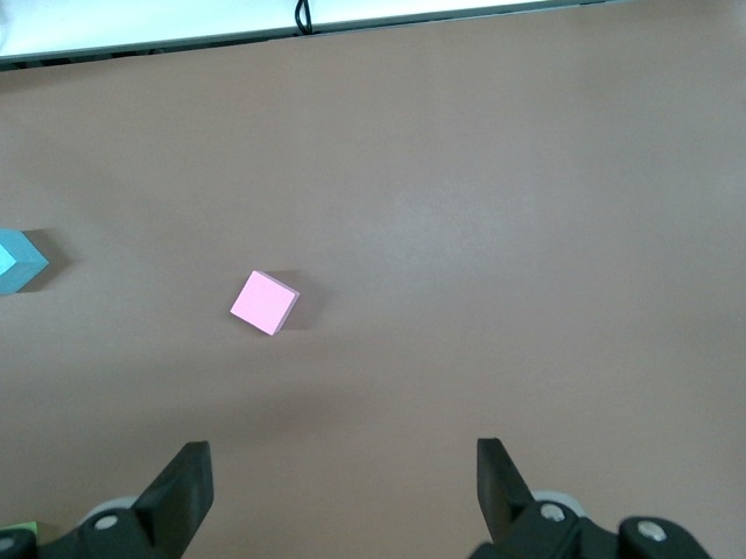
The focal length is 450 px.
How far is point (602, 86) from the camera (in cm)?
63.6
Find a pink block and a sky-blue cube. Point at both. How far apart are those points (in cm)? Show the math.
Pink block: at (265, 302), depth ~ 55.6 cm
Sky-blue cube: at (21, 261), depth ~ 55.9 cm
Difference across the image ~ 31.1 cm
Depth difference = 55.9 - 55.6 = 0.3 cm
Total distance = sqrt(difference across the image**2 + depth difference**2) = sqrt(31.1**2 + 0.3**2) = 31.1 cm
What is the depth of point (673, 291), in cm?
63.8
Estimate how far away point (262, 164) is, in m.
0.62
